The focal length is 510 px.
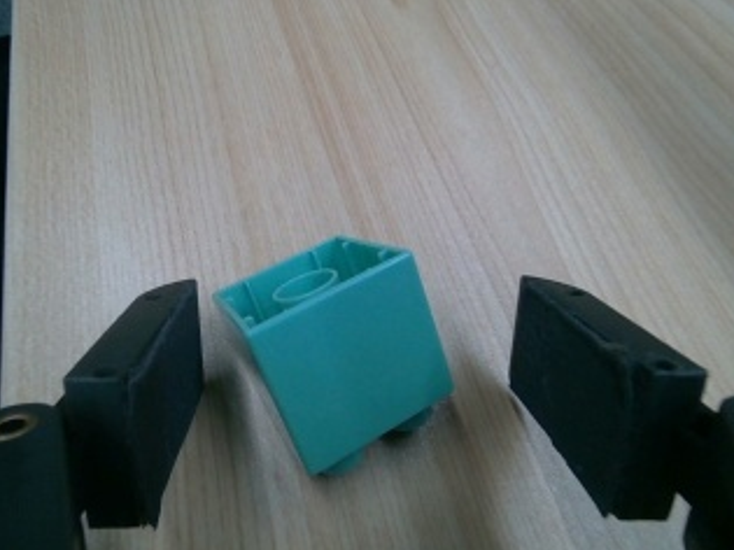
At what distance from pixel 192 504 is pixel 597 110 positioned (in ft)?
0.496

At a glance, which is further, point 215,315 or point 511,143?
point 511,143

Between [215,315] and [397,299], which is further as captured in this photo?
[215,315]

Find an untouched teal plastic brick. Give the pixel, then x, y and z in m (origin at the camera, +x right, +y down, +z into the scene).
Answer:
(341,350), at (-0.004, 0.013, 0.086)

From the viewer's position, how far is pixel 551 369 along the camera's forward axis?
8.3 centimetres

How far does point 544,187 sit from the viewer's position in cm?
14.0

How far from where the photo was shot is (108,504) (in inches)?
2.41

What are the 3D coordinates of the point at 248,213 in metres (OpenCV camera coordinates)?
(-0.030, -0.015, 0.125)

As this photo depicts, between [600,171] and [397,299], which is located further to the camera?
[600,171]

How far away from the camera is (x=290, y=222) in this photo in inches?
4.93

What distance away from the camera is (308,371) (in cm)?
8.4

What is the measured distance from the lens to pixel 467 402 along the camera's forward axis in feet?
0.358

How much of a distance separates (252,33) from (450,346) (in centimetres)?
11.6

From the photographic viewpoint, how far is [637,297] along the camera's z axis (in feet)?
0.416

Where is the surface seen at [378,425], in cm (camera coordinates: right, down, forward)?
(0.2, 2.7, 9.1)

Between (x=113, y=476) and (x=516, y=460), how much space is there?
77 millimetres

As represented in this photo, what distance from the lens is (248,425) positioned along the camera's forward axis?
10.1 centimetres

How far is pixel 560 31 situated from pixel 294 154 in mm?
104
